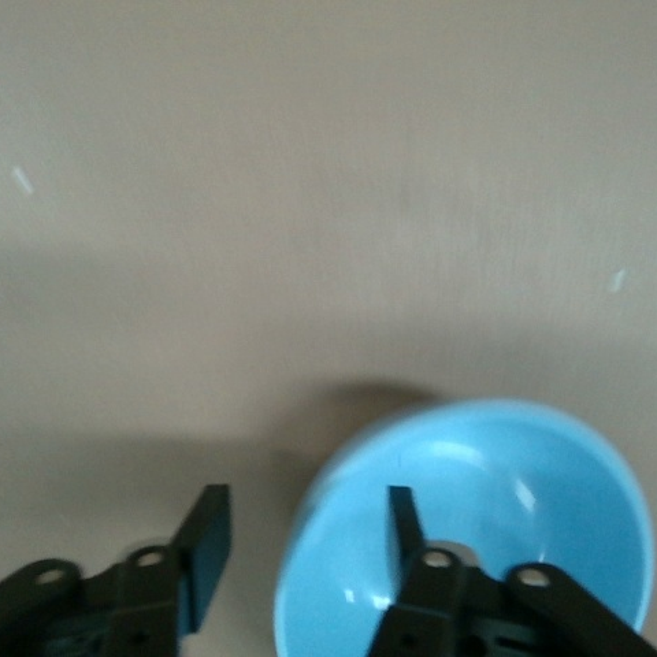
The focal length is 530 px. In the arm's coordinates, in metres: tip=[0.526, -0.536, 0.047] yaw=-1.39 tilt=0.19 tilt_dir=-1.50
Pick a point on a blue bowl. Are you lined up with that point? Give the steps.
Blue bowl: pixel (516, 482)
Going straight down, the gripper lands at: (291, 478)
Gap right in the image ≈ 0.086 m
Gap up in the image ≈ -0.002 m
Image right, in the arm's axes = (cos(yaw), sin(yaw)) = (cos(-1.39), sin(-1.39)) = (0.180, -0.984)
Image up, in the arm's axes = (-sin(yaw), cos(yaw)) = (0.984, 0.180)
Move = gap right × image right + gap up × image up = 0.086 × (0.180, -0.984) + (-0.002) × (0.984, 0.180) = (0.014, -0.085) m
New position = tip + move = (0.526, -0.536) + (0.014, -0.085) = (0.540, -0.621) m
Length of the move = √(0.014² + (-0.085)²) = 0.086 m
Lined up (within 0.02 m)? 0.086 ≥ 0.02, so no
